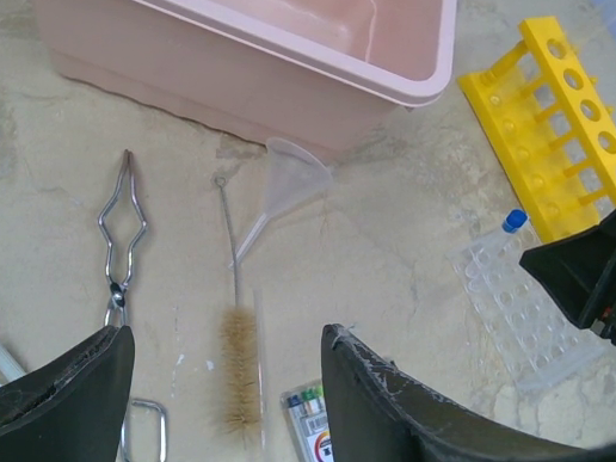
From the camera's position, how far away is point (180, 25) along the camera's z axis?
0.988 ft

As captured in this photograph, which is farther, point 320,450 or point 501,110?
point 501,110

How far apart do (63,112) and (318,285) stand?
24.3cm

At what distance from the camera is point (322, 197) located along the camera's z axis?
0.45 metres

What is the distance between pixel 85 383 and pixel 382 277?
14.12 inches

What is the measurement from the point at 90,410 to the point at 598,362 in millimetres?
509

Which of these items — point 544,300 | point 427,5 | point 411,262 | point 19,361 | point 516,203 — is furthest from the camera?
point 516,203

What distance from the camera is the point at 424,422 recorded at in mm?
79

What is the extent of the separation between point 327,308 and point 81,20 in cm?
27.0

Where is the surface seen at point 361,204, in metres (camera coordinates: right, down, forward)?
(0.045, -0.023, 0.459)

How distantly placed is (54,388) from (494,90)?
54.8cm

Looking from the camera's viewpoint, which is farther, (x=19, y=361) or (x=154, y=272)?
(x=154, y=272)

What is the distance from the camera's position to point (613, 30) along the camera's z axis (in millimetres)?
703

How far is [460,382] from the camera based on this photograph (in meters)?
0.43

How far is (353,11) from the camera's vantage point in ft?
1.64

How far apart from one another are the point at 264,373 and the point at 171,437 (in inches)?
3.15

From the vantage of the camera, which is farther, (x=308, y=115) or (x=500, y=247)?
(x=500, y=247)

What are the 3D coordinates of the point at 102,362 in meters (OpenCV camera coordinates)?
(-0.046, 0.029, 0.110)

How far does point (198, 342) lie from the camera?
14.30 inches

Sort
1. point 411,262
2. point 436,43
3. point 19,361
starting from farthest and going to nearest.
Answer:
point 411,262
point 436,43
point 19,361

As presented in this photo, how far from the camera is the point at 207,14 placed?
287 mm

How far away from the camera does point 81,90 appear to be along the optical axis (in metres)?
0.40

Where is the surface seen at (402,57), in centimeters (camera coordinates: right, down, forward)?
(6.9, -12.8, 39.4)
